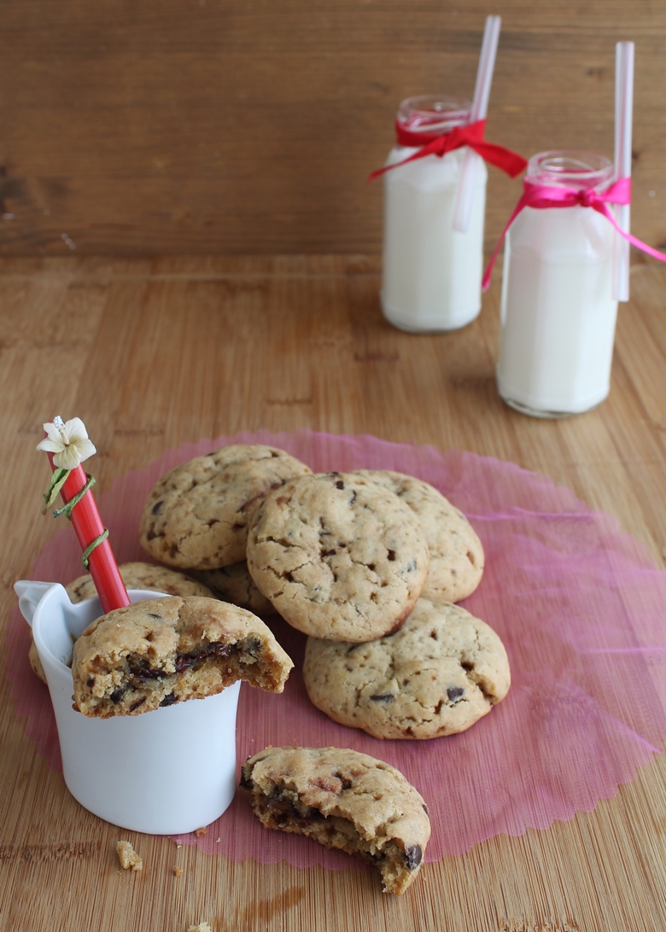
The green twine wrap less wide than 0.9cm? -> no
What would a ruler say the glass milk bottle at [558, 295] is, lengthwise? Measure in centimeters. -> About 13.6cm.
For my lab report, what is the width of the pink striped straw at [622, 161]? Measure in centimeters. -> Something like 0.7cm.
Longest visible extent of the bitten cookie piece at [171, 655]? Measure in centimeters. -> Best guess, 7.4cm.
Which of the red ribbon bow at [455, 142] or the bitten cookie piece at [171, 655] is the shorter distance from the camera? -> The bitten cookie piece is nearer.
Q: distance between the pink striped straw at [622, 161] and the bitten cookie piece at [171, 655]? Measure in centimeters. -> Estimated: 34.6cm.
How much jaw opening does the glass milk bottle at [558, 295] require? Measure in centimeters. -> It measures about 5.8cm.
